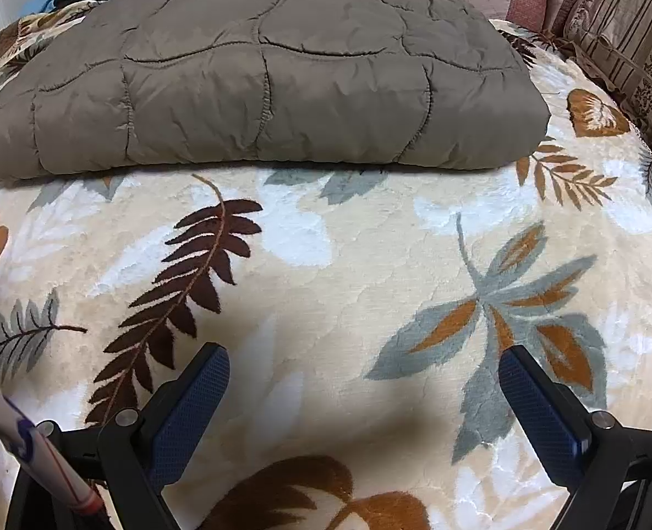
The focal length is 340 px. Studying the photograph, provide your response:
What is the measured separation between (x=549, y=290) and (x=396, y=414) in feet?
0.413

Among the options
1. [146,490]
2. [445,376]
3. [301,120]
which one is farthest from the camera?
[301,120]

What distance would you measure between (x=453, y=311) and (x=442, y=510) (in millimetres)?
113

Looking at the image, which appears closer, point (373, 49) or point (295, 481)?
point (295, 481)

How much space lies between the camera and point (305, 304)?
185 mm

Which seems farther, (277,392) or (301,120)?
(301,120)

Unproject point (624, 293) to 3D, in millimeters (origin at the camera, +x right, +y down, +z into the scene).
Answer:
(215, 24, 174)

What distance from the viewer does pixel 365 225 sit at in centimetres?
21.6

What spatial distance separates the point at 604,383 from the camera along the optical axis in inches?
5.75

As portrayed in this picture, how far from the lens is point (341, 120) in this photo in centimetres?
18.9

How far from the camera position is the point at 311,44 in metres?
0.172

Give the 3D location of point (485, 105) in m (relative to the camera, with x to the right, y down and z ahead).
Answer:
(0.100, -0.102, 0.181)

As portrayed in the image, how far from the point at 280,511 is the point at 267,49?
24.9cm

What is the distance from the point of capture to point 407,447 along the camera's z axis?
14.6 centimetres

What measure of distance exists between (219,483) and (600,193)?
1.196 ft

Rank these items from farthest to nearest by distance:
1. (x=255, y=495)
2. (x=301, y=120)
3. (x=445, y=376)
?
(x=301, y=120) → (x=445, y=376) → (x=255, y=495)

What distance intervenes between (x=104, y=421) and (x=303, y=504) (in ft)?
0.370

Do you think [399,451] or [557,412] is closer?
[557,412]

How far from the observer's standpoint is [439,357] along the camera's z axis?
0.169 metres

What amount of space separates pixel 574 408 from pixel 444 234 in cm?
15.9

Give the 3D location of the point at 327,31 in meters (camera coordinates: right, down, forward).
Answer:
(-0.003, -0.146, 0.176)

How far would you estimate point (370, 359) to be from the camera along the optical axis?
0.169m

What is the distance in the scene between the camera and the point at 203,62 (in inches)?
6.62
